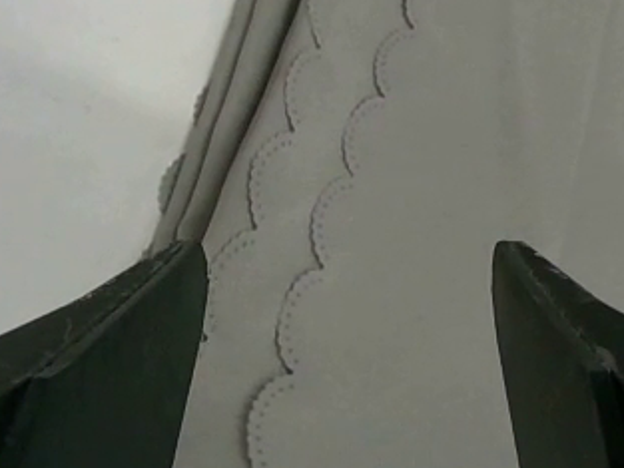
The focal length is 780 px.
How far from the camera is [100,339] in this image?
0.325ft

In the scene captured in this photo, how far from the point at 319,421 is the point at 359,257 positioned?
2.25 inches

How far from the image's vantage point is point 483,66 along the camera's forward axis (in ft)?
1.035

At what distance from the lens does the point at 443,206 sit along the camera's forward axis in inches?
11.35

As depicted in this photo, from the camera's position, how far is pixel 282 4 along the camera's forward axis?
28.8cm

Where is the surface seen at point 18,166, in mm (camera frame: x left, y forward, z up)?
(90, 251, 22)

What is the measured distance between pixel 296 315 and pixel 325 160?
0.184ft

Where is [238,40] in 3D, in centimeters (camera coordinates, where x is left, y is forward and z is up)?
(2.6, 28.2, 7.0)

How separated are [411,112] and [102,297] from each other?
20.0 centimetres

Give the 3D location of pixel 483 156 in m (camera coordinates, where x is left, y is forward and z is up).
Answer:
(-0.068, 0.302, 0.031)

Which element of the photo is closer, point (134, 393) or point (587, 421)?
point (587, 421)

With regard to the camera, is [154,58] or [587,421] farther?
[154,58]

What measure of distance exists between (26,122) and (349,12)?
12.0 centimetres

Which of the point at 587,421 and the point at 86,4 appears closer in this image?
the point at 587,421

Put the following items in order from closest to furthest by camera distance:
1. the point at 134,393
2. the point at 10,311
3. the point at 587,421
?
1. the point at 587,421
2. the point at 134,393
3. the point at 10,311

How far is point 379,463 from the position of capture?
0.247m

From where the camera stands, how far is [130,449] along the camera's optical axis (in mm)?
111

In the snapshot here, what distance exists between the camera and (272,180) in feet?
0.833

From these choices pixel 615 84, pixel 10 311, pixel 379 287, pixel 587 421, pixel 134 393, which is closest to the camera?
pixel 587 421

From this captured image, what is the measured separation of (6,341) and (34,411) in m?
0.022

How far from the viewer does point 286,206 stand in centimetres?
25.7

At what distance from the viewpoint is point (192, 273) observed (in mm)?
143

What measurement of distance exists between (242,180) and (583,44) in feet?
0.608
